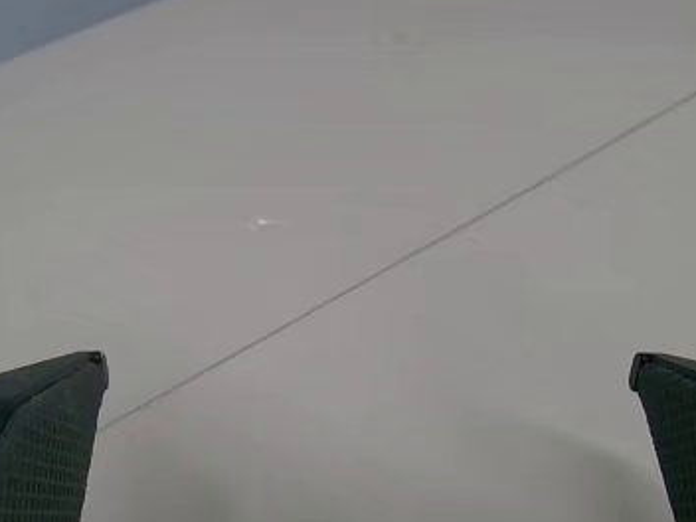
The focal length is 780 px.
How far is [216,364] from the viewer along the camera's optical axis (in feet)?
0.61

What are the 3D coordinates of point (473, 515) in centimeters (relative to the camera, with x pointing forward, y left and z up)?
(13.1, -2.1, -4.3)

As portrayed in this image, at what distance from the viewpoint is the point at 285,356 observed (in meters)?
0.18

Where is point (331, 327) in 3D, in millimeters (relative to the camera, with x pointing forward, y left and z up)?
(190, 4, -16)

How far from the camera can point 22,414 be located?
0.07 metres

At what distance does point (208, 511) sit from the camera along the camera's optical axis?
0.470 feet

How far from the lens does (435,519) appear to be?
0.13m

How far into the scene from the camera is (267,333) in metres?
0.19

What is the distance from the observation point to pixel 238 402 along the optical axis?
17.2cm

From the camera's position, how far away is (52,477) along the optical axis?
0.262ft

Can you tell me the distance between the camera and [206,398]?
0.18 meters

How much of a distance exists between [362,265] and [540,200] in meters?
0.05

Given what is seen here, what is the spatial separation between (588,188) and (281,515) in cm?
12.8

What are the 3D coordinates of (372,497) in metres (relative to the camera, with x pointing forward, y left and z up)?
(0.140, -0.004, -0.043)
